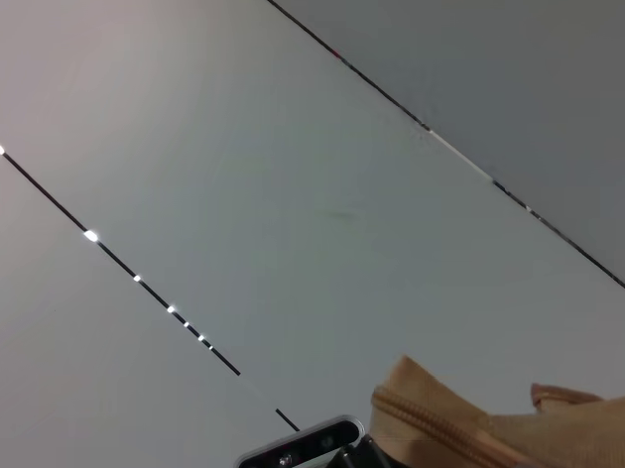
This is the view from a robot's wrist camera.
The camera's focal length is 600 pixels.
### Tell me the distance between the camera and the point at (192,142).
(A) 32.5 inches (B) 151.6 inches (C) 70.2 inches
A

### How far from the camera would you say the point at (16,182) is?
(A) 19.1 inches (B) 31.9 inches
B

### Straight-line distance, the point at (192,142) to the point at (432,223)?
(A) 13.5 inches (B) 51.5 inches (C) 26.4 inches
A

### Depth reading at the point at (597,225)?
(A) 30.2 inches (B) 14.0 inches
A

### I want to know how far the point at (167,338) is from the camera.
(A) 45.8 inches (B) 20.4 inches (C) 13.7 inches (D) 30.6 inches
D

